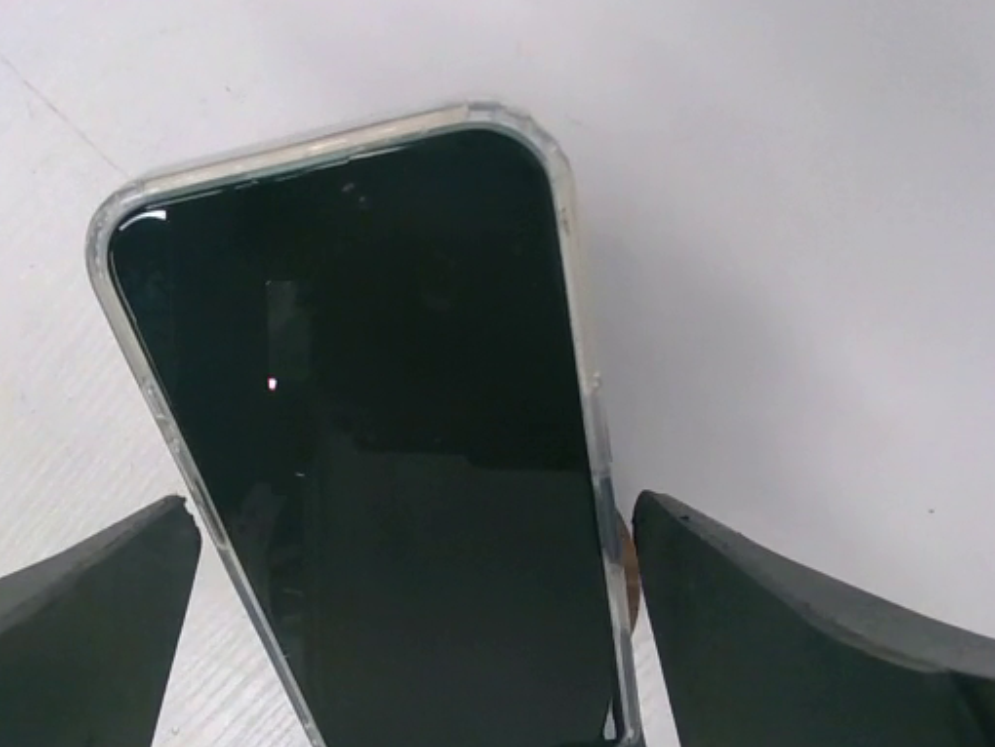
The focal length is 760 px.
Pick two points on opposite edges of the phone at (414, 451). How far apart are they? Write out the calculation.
Real size ≈ 7.5 cm
Edge pixels: (191, 484), (604, 424)
Size in pixels = √((604 - 191)² + (484 - 424)²) = 417 px
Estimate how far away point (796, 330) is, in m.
0.247
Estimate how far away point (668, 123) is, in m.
0.252
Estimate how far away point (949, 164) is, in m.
0.242
